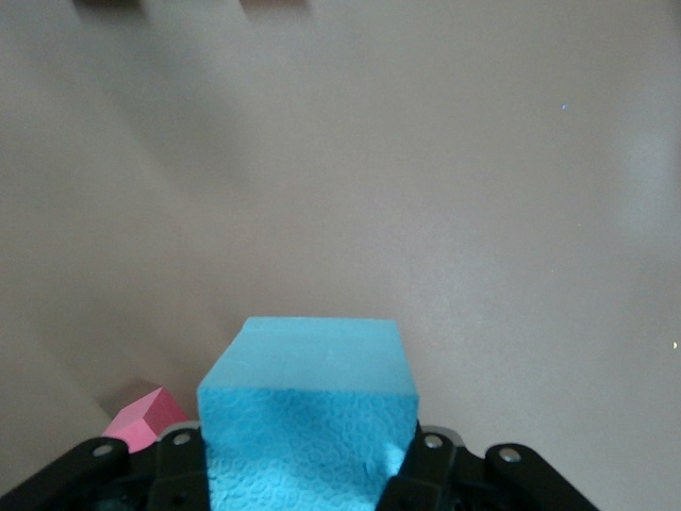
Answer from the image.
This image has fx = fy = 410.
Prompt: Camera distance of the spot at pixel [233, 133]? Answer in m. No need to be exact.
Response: 0.41

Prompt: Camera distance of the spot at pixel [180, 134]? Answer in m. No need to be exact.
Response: 0.40

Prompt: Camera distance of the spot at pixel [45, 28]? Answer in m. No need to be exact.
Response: 0.37

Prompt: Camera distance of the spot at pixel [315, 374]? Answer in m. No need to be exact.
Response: 0.11

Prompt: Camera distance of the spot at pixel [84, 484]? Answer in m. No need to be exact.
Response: 0.10

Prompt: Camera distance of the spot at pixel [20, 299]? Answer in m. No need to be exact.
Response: 0.43

